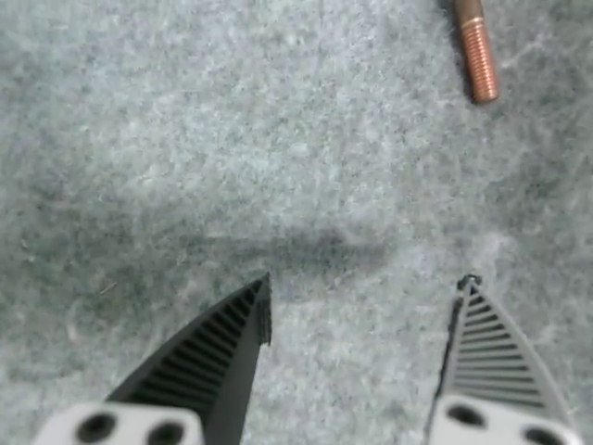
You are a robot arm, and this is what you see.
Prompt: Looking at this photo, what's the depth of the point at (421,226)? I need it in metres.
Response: around 0.157 metres

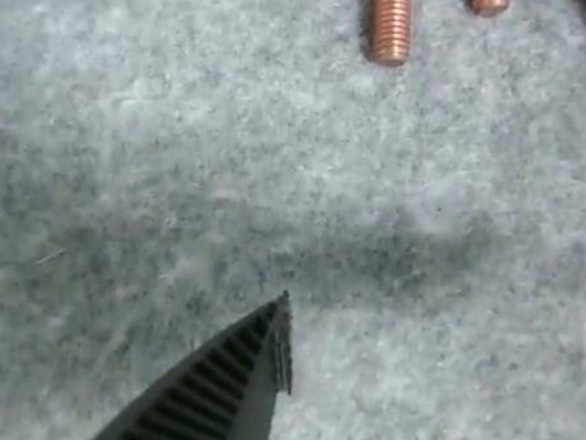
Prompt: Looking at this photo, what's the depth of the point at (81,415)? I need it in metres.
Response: around 0.139 metres

